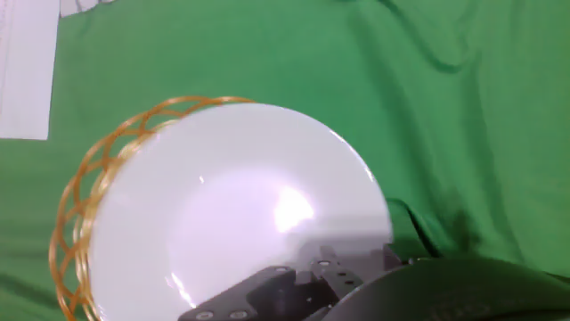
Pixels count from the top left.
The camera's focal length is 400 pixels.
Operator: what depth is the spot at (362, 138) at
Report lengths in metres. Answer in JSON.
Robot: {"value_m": 0.359}
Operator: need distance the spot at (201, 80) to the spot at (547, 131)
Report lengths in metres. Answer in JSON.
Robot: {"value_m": 0.316}
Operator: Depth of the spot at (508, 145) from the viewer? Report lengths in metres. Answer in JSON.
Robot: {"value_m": 0.367}
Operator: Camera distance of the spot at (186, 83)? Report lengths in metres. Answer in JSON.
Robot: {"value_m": 0.348}
